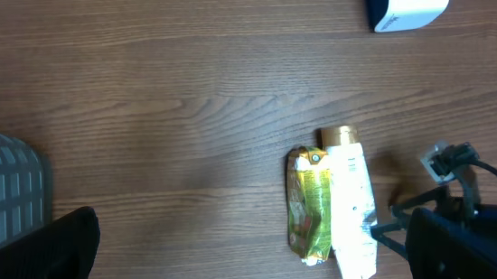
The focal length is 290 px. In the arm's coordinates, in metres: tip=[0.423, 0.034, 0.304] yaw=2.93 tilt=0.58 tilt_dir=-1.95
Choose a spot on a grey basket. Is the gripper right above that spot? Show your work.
Grey basket: at (4, 173)
Spot straight below the gripper: (221, 169)
Gap right in the picture ≈ -0.213 m
Gap up in the picture ≈ -0.001 m
Picture right, in the arm's axes = (cos(yaw), sin(yaw)) = (cos(2.93), sin(2.93)) = (-0.978, 0.210)
Picture up, in the arm's axes = (-sin(yaw), cos(yaw)) = (-0.210, -0.978)
Move = gap right × picture right + gap up × picture up = -0.213 × (-0.978, 0.210) + (-0.001) × (-0.210, -0.978) = (0.209, -0.044) m
New position = tip + move = (0.423, 0.034) + (0.209, -0.044) = (0.632, -0.010) m
Length of the move = √(0.209² + (-0.044)²) = 0.214 m
Lined up (within 0.02 m)? 0.214 ≥ 0.02, so no
